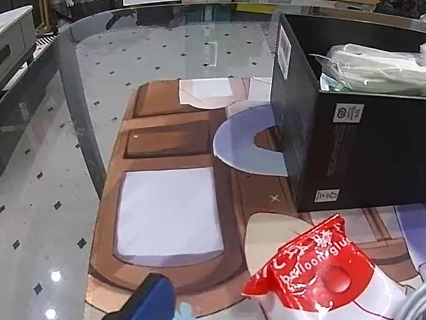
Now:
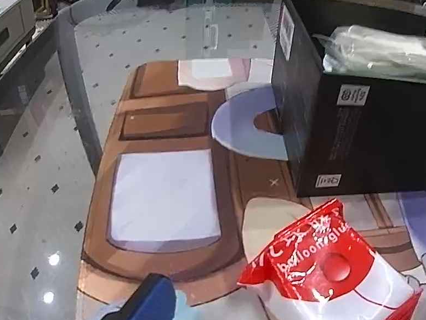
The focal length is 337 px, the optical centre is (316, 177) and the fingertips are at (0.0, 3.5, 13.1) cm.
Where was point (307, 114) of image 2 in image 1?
[305, 132]
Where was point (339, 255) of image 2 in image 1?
[340, 268]
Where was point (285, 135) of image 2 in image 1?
[284, 152]
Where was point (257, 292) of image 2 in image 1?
[260, 303]
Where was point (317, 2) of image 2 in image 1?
[313, 21]
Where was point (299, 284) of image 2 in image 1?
[301, 295]
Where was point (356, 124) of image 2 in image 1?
[352, 140]
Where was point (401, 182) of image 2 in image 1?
[397, 195]
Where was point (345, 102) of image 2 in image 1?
[341, 120]
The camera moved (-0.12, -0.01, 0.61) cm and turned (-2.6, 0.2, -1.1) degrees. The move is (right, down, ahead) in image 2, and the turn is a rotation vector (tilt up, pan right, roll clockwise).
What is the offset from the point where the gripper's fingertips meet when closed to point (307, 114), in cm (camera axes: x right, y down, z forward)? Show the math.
In image 1: (305, 132)
Lens distortion: small
Without the rotation = (305, 132) rotated by (2.6, -0.2, 1.1) degrees = (305, 116)
Parallax in x = 305 - 307 = -2 px, too small to triangulate
Depth by eye ≈ 15.0 cm
Right of the camera = (x - centre x) · depth / focal length = (307 - 316) · 15.0 / 337 = -0.4 cm
Down from the camera = (y - centre y) · depth / focal length = (114 - 177) · 15.0 / 337 = -2.8 cm
From the fingertips = (right, down, depth) - fingertips = (-0.4, -2.8, 15.0) - (0.0, 3.5, 13.1) = (-0.4, -6.3, 1.9) cm
Between the fingers? no
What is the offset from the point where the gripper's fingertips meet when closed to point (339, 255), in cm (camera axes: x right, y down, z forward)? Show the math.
In image 1: (340, 268)
Lens distortion: small
Without the rotation = (340, 268) rotated by (2.6, -0.2, 1.1) degrees = (337, 252)
Parallax in y = 252 - 255 = -3 px, too small to triangulate
Depth by eye ≈ 13.1 cm
Right of the camera = (x - centre x) · depth / focal length = (339 - 316) · 13.1 / 337 = 0.9 cm
Down from the camera = (y - centre y) · depth / focal length = (255 - 177) · 13.1 / 337 = 3.0 cm
From the fingertips = (right, down, depth) - fingertips = (0.9, 3.0, 13.1) - (0.0, 3.5, 13.1) = (0.9, -0.5, 0.0) cm
Between the fingers? yes
